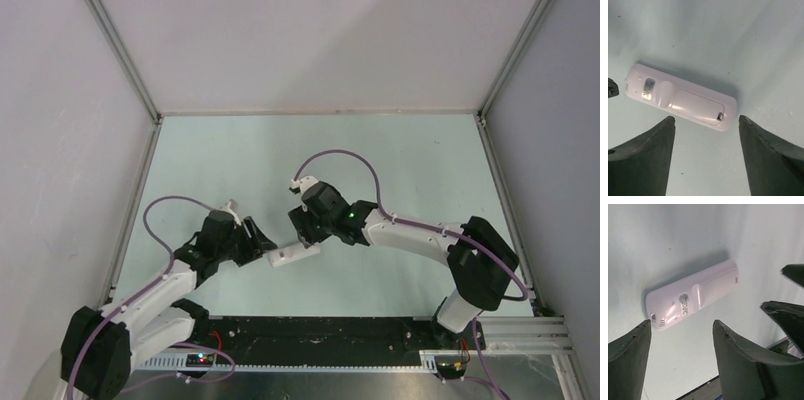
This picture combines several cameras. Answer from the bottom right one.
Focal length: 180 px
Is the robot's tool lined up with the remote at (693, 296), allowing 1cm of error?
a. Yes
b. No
b
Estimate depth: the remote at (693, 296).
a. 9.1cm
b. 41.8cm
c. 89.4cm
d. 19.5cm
d
